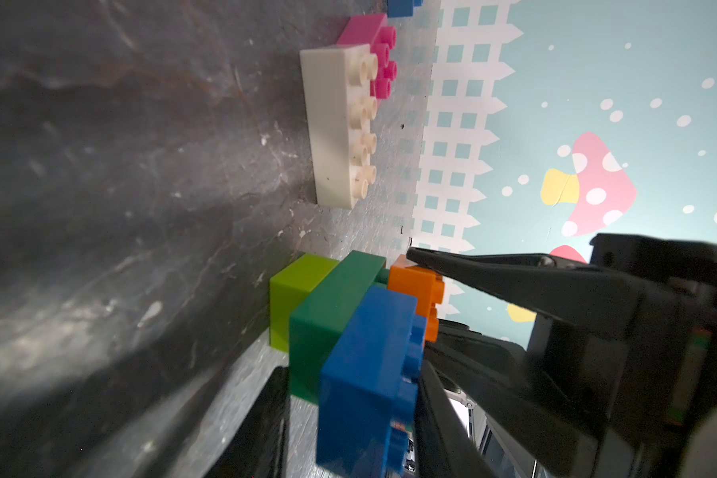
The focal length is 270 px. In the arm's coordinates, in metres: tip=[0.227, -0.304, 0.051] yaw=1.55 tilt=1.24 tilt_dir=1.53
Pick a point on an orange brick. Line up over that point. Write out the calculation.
Orange brick: at (413, 281)
Where the gripper would land: (314, 372)
Gap right in the image ≈ 0.052 m
Gap up in the image ≈ 0.008 m
Image right, in the arm's axes = (cos(yaw), sin(yaw)) = (cos(1.55), sin(1.55)) = (0.021, 1.000)
Image up, in the arm's axes = (-sin(yaw), cos(yaw)) = (-1.000, 0.021)
Move = gap right * image right + gap up * image up = 0.052 * (0.021, 1.000) + 0.008 * (-1.000, 0.021) = (-0.007, 0.052) m
Target = tip + move = (0.227, -0.304) + (-0.007, 0.052) = (0.220, -0.252) m
Length of the move = sqrt((-0.007)^2 + 0.052^2) = 0.052 m
Lined up to begin with (within 0.02 m)? 0.052 >= 0.02, so no
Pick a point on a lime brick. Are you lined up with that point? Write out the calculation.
Lime brick: at (293, 283)
Where the gripper would land: (314, 372)
Gap right in the image ≈ 0.018 m (measured parallel to the ground, though from here the point appears left of the landing spot)
Gap up in the image ≈ 0.021 m
Image right, in the arm's axes = (cos(yaw), sin(yaw)) = (cos(1.55), sin(1.55)) = (0.021, 1.000)
Image up, in the arm's axes = (-sin(yaw), cos(yaw)) = (-1.000, 0.021)
Move = gap right * image right + gap up * image up = 0.018 * (0.021, 1.000) + 0.021 * (-1.000, 0.021) = (-0.021, 0.018) m
Target = tip + move = (0.227, -0.304) + (-0.021, 0.018) = (0.206, -0.286) m
Length of the move = sqrt((-0.021)^2 + 0.018^2) = 0.028 m
Lined up (within 0.02 m)? 0.028 >= 0.02, so no
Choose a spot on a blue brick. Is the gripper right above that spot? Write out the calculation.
Blue brick: at (371, 371)
Where the gripper would land: (314, 372)
Gap right in the image ≈ -0.006 m (measured parallel to the ground, though from here the point appears right of the landing spot)
Gap up in the image ≈ 0.019 m
Image right, in the arm's axes = (cos(yaw), sin(yaw)) = (cos(1.55), sin(1.55)) = (0.021, 1.000)
Image up, in the arm's axes = (-sin(yaw), cos(yaw)) = (-1.000, 0.021)
Move = gap right * image right + gap up * image up = -0.006 * (0.021, 1.000) + 0.019 * (-1.000, 0.021) = (-0.019, -0.006) m
Target = tip + move = (0.227, -0.304) + (-0.019, -0.006) = (0.208, -0.310) m
Length of the move = sqrt((-0.019)^2 + (-0.006)^2) = 0.01992 m
Lined up (within 0.02 m)? 0.01992 < 0.02, so yes
